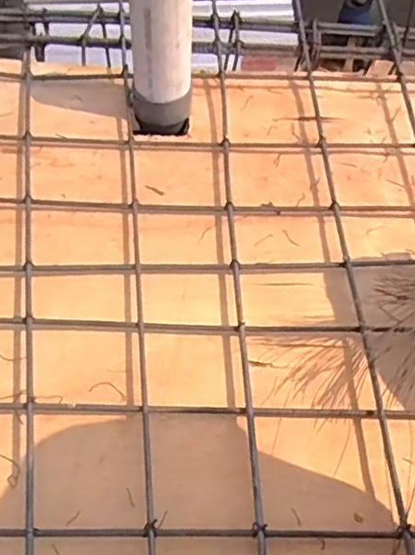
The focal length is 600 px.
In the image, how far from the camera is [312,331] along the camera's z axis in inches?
25.77

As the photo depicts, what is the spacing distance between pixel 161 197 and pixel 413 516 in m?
0.471

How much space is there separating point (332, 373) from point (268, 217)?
228 mm

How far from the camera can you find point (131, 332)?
64.4 centimetres

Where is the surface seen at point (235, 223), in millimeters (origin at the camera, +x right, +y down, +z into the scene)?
(35, -66, 756)

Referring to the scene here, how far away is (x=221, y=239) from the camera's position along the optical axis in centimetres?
74.2

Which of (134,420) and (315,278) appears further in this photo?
(315,278)

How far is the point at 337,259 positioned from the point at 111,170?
0.317 m

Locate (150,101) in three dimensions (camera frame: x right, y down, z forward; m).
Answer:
(-0.079, -0.240, 0.848)

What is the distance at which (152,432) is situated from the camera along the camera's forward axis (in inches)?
22.25

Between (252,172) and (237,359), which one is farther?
(252,172)

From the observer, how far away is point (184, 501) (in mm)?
532

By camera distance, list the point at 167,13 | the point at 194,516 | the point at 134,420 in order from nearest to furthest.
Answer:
the point at 194,516
the point at 134,420
the point at 167,13

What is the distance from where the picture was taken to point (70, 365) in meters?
0.623

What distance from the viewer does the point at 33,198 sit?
77.1 centimetres

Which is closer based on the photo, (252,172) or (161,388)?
(161,388)

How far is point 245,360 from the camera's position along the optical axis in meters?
0.625

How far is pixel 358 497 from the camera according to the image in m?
0.551

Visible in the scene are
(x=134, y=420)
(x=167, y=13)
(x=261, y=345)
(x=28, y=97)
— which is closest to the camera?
(x=134, y=420)

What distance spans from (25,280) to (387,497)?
1.459ft

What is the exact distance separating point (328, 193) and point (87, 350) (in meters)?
0.371

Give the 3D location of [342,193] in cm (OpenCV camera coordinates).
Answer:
(17.6, -10.8, 80.0)

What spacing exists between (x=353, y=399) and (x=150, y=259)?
27.7 centimetres
